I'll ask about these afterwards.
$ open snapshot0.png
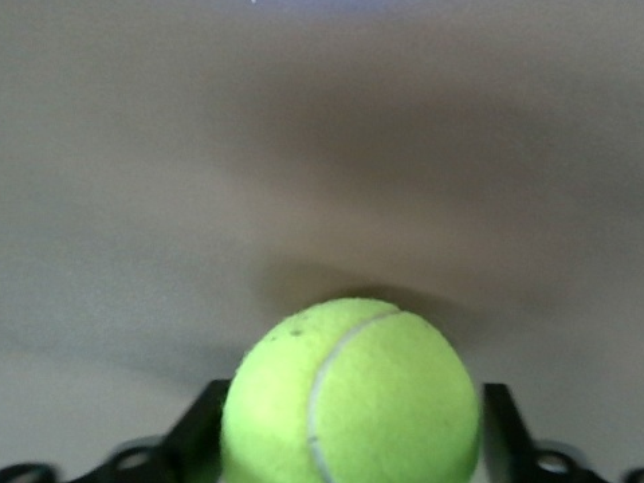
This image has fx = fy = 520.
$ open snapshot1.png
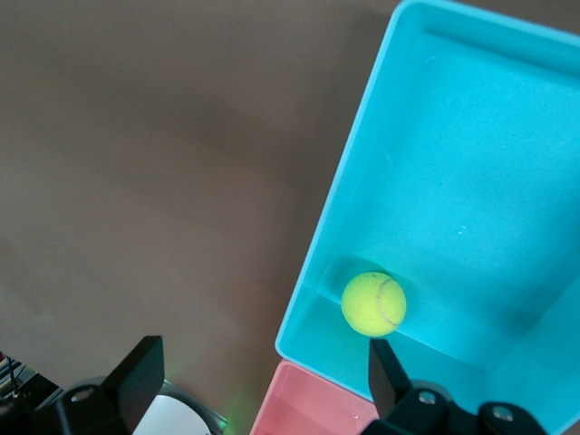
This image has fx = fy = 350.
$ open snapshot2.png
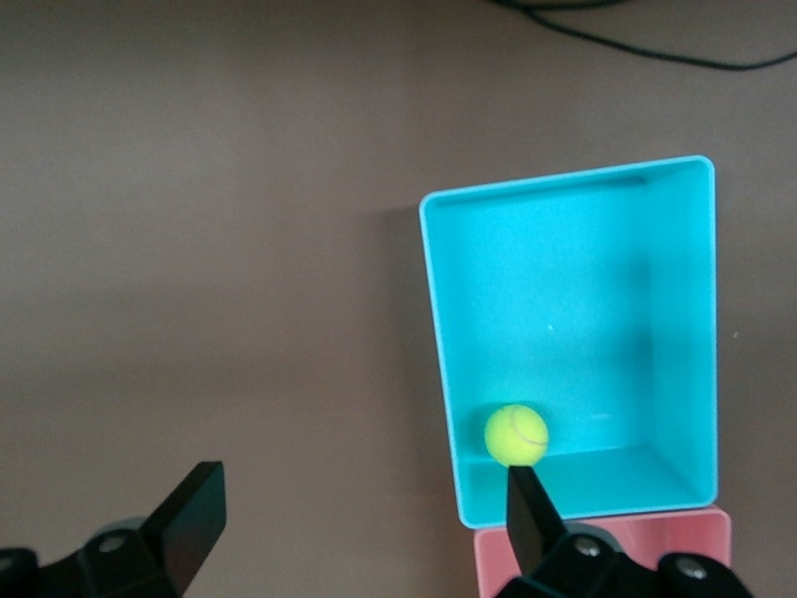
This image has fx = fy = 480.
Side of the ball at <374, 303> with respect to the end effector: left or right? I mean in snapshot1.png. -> Right
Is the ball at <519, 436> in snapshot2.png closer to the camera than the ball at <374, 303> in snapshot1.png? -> No
